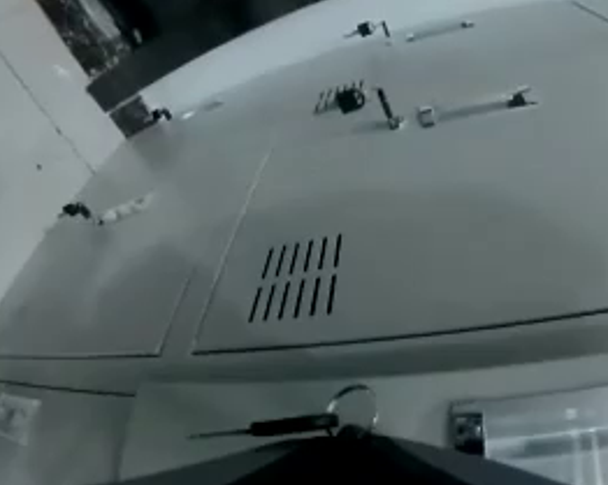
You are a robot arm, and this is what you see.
Prompt: From the camera, how far is pixel <344, 223>?
(1) 54 mm
(2) 258 mm
(3) 118 mm
Response: 2

Prompt: Estimate the distance between the camera and the recessed handle @ <602, 435>.
(1) 100 mm
(2) 64 mm
Response: 1

Prompt: Can you measure pixel <344, 223> to the recessed handle @ <602, 435>?
(1) 409 mm
(2) 103 mm
(3) 52 mm
(4) 205 mm
Response: 4

